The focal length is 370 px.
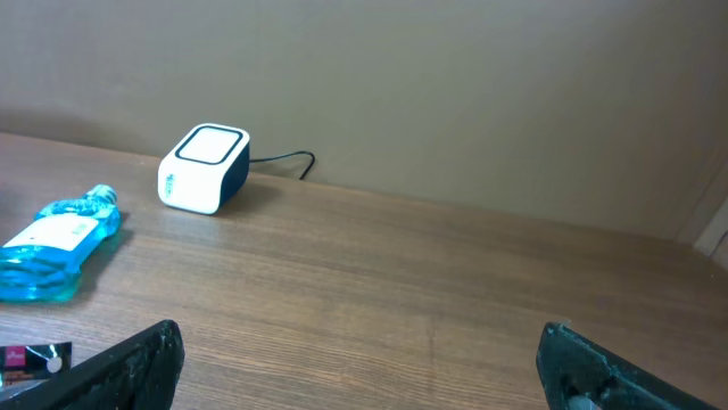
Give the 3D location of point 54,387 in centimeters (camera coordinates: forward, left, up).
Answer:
(6.1, 5.1, -3.1)

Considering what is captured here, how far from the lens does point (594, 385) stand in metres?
0.072

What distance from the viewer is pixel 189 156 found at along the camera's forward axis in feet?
1.602

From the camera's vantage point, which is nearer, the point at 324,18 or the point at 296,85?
the point at 324,18

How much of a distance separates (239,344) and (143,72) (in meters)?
0.495

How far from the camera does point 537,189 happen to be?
24.16 inches

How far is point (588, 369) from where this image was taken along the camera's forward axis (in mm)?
74

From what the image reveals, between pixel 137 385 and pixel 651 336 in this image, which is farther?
pixel 651 336

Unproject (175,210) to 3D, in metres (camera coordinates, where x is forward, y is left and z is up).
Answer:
(0.490, 0.246, -0.009)

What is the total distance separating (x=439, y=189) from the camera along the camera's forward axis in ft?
2.062

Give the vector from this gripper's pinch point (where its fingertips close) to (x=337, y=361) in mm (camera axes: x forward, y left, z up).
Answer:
(214, 19, -97)

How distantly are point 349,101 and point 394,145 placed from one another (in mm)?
99

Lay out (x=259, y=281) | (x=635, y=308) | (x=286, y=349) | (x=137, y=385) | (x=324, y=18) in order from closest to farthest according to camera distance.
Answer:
1. (x=137, y=385)
2. (x=286, y=349)
3. (x=259, y=281)
4. (x=635, y=308)
5. (x=324, y=18)

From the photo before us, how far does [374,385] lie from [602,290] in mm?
340

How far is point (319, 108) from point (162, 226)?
286 millimetres

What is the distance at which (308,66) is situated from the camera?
1.842ft

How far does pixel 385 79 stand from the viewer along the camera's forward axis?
0.559 m

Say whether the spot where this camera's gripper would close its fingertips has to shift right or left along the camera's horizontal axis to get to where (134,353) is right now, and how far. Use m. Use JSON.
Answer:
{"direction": "left", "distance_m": 0.047}

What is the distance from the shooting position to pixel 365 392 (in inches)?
11.25

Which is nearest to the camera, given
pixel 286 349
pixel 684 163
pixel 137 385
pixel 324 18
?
pixel 137 385

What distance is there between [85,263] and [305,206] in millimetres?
272

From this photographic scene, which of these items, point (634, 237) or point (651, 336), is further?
point (634, 237)

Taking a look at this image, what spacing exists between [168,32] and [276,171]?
10.44 inches

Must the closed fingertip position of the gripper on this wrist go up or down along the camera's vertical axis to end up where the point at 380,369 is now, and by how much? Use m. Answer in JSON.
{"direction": "down", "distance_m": 0.104}

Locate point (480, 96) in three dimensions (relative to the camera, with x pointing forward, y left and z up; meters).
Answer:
(0.558, -0.182, 0.163)

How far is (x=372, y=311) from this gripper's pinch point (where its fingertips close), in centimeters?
28.4

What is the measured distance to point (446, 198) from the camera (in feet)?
2.082
